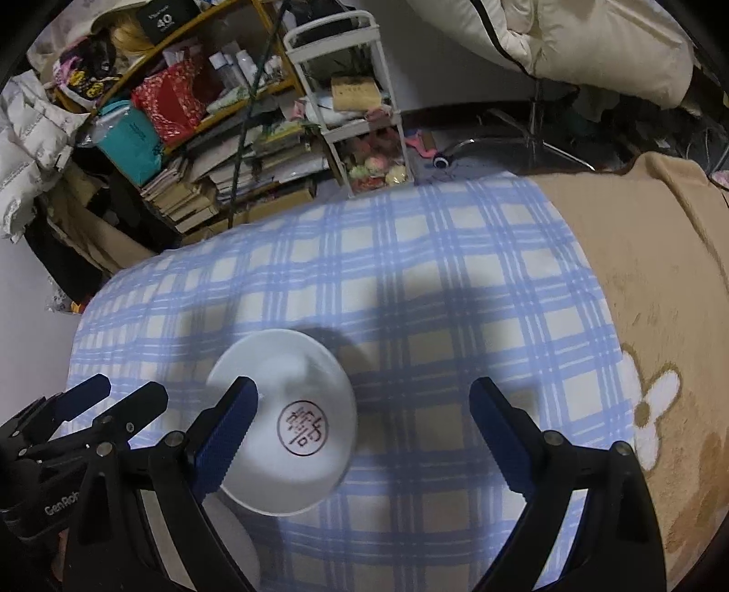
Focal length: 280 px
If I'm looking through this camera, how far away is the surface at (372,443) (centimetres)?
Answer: 16.7 centimetres.
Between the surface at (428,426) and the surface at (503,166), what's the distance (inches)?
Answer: 36.9 inches.
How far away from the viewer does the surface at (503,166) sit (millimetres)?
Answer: 791 millimetres.
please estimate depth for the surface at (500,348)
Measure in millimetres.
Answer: 170 millimetres.
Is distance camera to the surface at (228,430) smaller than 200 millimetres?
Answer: Yes.
